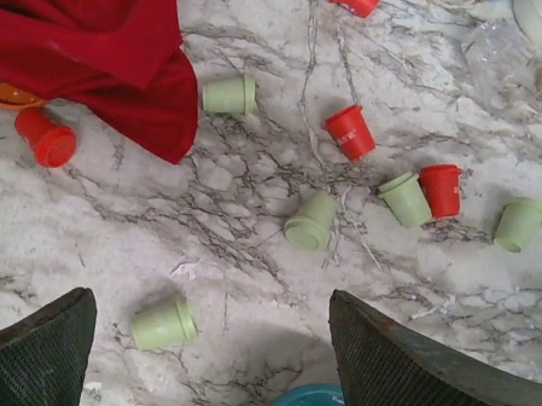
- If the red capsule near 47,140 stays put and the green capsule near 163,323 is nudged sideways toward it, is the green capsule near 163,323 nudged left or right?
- left
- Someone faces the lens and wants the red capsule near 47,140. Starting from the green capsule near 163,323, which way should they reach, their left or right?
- right
